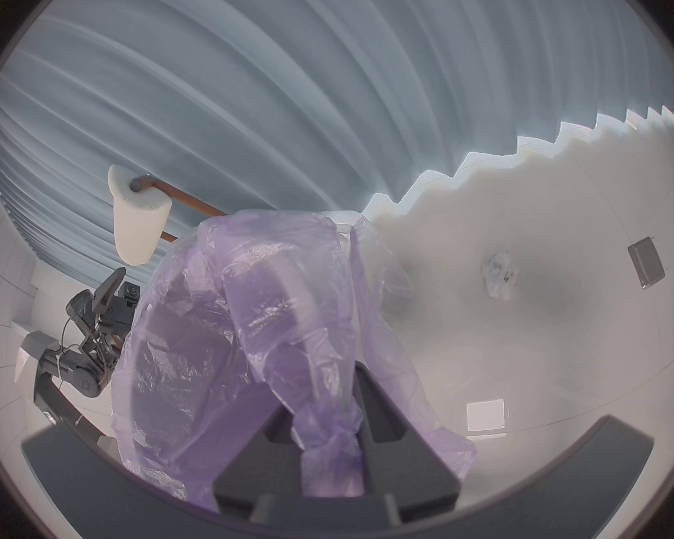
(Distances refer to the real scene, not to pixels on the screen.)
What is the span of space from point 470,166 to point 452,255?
364 millimetres

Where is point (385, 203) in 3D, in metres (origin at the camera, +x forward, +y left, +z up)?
(0.769, -0.199, 0.271)

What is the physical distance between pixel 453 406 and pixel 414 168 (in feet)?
2.428

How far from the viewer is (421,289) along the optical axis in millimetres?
550

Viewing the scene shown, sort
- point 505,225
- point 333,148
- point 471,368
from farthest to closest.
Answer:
point 333,148 > point 505,225 > point 471,368

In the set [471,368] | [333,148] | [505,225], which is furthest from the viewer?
[333,148]

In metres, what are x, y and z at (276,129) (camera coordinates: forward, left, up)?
(0.464, 0.169, 0.389)

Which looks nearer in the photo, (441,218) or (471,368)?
(471,368)

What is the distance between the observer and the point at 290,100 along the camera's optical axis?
43.2 centimetres

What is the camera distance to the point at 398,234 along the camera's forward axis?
0.673 meters

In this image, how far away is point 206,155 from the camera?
0.494m

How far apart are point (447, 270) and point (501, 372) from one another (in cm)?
30.3

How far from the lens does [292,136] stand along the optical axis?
497 millimetres

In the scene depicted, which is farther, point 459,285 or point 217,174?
point 217,174

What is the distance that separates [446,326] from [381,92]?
65.1cm

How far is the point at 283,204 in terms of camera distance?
0.711m

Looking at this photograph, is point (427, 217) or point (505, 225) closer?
point (505, 225)

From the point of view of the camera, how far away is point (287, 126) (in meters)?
0.474

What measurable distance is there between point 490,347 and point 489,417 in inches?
6.40

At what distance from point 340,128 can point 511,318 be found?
639 mm

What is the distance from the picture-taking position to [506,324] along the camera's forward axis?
361 millimetres

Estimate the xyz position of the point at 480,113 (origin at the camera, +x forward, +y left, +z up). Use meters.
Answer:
(0.390, -0.414, 0.451)

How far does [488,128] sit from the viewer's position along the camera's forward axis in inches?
16.62
